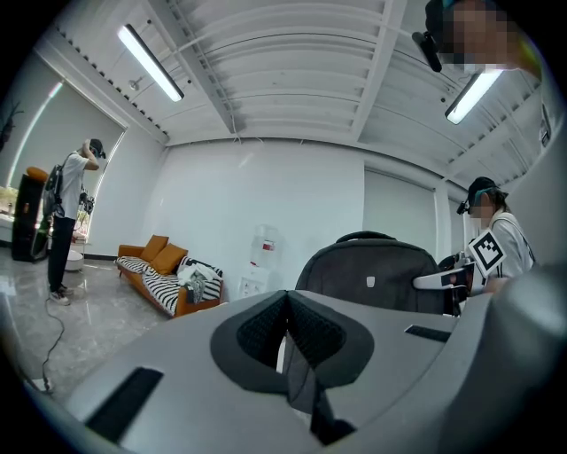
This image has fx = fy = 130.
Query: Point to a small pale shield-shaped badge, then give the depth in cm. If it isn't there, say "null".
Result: (371, 283), 24 centimeters
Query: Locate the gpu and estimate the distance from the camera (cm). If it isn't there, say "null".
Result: null
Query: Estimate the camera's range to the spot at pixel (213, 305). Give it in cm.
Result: 128
